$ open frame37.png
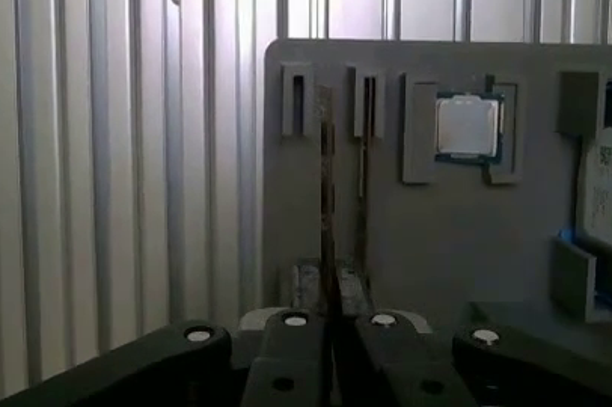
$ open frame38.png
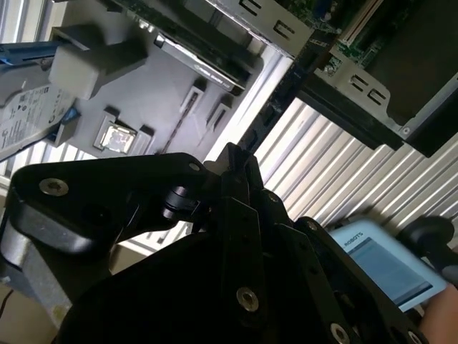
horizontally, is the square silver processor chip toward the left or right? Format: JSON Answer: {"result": "left"}
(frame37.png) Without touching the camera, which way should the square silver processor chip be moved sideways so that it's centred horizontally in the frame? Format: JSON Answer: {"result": "left"}
